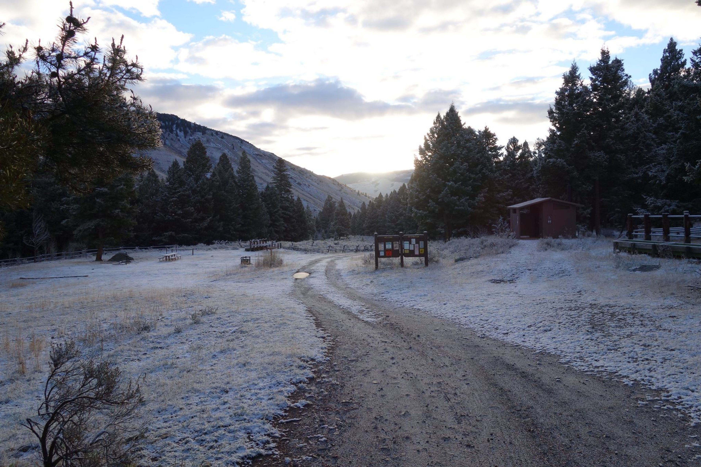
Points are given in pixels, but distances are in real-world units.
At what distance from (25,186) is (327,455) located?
4370mm

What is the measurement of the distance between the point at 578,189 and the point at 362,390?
38.1 metres

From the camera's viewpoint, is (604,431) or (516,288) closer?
(604,431)

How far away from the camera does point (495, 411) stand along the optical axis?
17.1ft

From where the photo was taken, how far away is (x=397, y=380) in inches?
250

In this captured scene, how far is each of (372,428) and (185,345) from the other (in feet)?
16.9

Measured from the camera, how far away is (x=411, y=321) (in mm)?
10258

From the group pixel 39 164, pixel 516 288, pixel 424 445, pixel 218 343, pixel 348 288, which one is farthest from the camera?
pixel 348 288

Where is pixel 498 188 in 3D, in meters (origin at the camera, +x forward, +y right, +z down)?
(45.00, 17.24, -5.26)

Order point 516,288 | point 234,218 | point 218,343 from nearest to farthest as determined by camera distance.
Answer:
point 218,343 < point 516,288 < point 234,218

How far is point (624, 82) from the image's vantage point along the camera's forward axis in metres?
36.6

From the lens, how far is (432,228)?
149 ft

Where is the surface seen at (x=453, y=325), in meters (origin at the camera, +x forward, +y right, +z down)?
(9.70, 2.57, 2.31)

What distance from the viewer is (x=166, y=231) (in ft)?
180

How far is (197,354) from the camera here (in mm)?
7652

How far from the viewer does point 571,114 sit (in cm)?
3594

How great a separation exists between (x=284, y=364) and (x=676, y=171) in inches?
1302

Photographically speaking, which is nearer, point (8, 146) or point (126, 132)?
point (8, 146)

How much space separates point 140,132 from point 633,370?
9.08m

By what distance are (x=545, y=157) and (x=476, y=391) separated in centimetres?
3730

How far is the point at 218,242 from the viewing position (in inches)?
2096

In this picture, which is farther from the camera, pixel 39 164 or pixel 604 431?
pixel 39 164

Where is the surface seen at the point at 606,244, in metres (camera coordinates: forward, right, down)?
(22.38, 14.82, 0.62)
